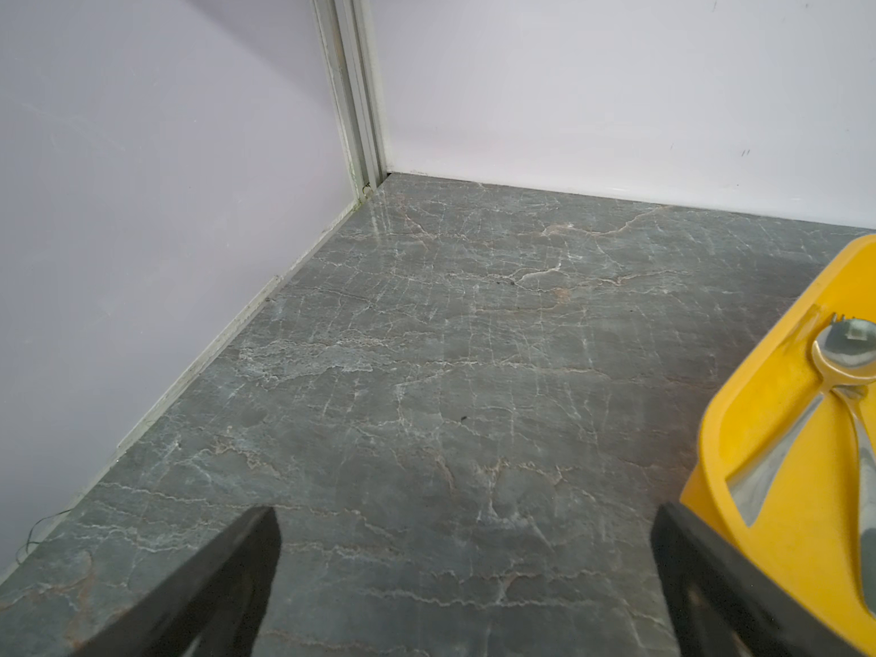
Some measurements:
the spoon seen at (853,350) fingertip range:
267 millimetres
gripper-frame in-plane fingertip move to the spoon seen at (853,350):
right 233 millimetres, down 32 millimetres
